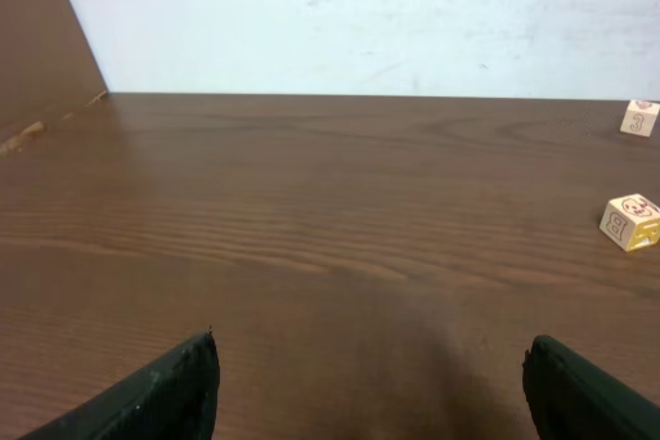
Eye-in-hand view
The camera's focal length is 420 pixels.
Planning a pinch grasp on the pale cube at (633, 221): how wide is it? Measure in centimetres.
Around 4.6 centimetres
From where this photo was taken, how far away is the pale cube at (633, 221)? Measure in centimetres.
Around 30.7 centimetres
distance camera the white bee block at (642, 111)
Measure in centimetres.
Around 45.2 centimetres
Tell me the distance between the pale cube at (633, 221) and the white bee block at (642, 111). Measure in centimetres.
Around 21.2 centimetres
